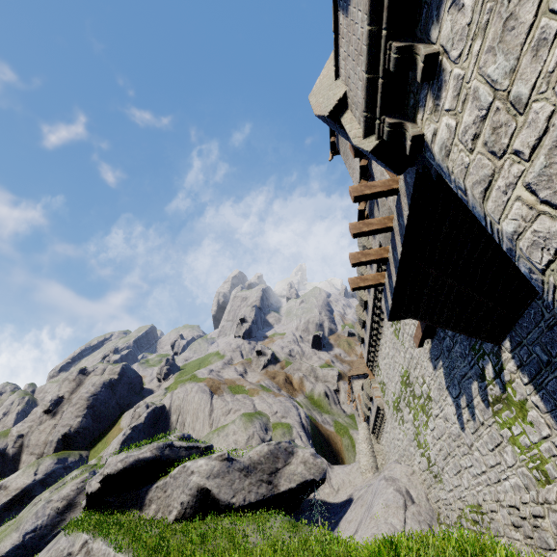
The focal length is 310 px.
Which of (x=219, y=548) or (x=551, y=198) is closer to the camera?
(x=551, y=198)

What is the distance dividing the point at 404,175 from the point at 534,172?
21.8 feet

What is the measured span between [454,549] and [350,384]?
3578 centimetres

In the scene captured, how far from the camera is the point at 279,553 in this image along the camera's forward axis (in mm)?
16508

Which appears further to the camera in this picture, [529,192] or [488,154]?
[488,154]

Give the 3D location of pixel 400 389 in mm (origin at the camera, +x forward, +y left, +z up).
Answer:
(22132, -8803, -8068)

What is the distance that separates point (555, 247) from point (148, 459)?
2949 centimetres

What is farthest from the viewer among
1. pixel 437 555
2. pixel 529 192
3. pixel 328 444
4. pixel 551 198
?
pixel 328 444

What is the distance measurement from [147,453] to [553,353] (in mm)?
27282

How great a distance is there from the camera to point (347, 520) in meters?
26.6

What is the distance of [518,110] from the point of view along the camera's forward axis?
2746 mm

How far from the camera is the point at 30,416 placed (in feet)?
187

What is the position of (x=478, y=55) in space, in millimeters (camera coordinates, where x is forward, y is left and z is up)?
(3139, -2025, 2253)

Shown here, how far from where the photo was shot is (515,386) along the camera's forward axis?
9.17 m

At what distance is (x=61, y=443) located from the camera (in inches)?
2083

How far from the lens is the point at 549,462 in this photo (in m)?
8.25

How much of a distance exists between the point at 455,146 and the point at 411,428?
862 inches

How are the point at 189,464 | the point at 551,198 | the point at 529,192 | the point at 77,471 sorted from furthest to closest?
the point at 77,471, the point at 189,464, the point at 529,192, the point at 551,198

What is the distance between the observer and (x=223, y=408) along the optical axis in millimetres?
49085

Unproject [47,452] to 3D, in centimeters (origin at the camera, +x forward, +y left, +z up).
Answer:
(5163, 3876, -2931)

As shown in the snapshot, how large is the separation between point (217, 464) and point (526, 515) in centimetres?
2060

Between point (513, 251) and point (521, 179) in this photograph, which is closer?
point (521, 179)

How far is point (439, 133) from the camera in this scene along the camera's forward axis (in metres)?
4.12
